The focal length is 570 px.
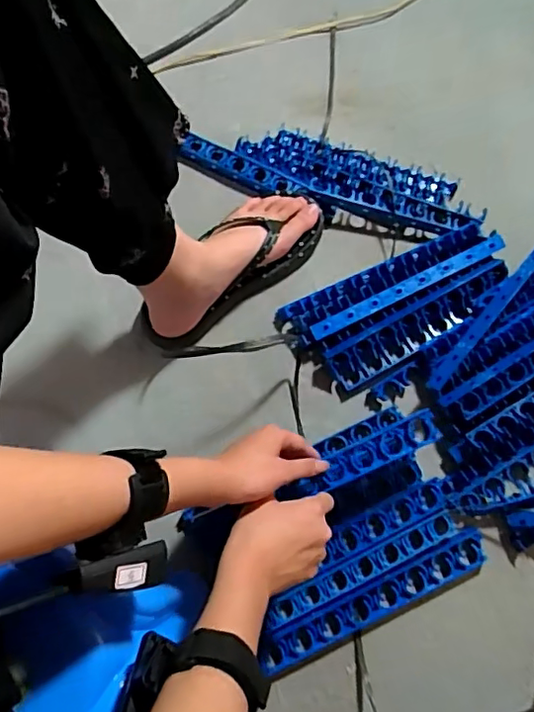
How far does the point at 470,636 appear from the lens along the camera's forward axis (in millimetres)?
579

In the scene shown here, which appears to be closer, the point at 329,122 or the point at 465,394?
the point at 465,394

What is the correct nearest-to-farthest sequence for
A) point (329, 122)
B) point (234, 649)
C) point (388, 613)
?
point (234, 649), point (388, 613), point (329, 122)

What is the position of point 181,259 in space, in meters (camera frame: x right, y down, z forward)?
(-0.081, -0.091, 0.538)

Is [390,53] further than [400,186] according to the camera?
Yes

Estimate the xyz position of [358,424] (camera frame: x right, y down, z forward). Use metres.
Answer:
(0.099, 0.074, 0.614)

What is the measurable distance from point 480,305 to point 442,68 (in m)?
0.374

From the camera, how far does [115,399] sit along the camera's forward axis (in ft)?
2.091

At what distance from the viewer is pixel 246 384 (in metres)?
0.642

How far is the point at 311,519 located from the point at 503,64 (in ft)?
2.260

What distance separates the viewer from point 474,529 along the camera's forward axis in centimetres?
59.2

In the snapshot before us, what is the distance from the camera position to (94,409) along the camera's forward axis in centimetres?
63.2

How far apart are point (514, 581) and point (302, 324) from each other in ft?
1.156

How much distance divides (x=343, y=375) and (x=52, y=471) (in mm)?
378

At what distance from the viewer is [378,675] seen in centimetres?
55.8

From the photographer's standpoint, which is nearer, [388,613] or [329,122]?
[388,613]

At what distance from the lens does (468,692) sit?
0.562m

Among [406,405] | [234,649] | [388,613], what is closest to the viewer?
[234,649]

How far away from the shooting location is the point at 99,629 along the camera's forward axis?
412 mm

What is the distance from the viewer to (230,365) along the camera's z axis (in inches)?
25.45

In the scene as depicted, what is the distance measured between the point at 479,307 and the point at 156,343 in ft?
1.203

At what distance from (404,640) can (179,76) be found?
736 mm

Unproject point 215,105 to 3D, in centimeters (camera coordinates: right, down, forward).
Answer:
(-6.8, -32.8, 74.3)
